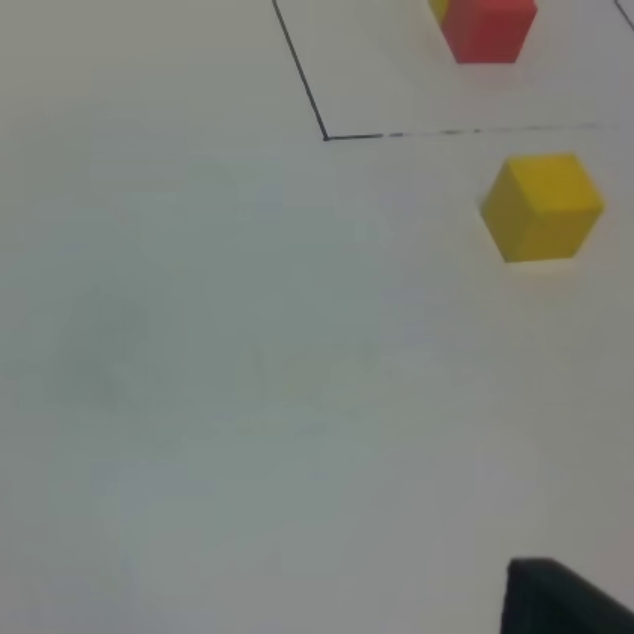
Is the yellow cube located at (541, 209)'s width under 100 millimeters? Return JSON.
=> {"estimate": true}
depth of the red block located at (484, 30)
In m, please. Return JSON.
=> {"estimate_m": 0.577}
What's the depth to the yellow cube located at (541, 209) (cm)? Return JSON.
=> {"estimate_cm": 45.8}
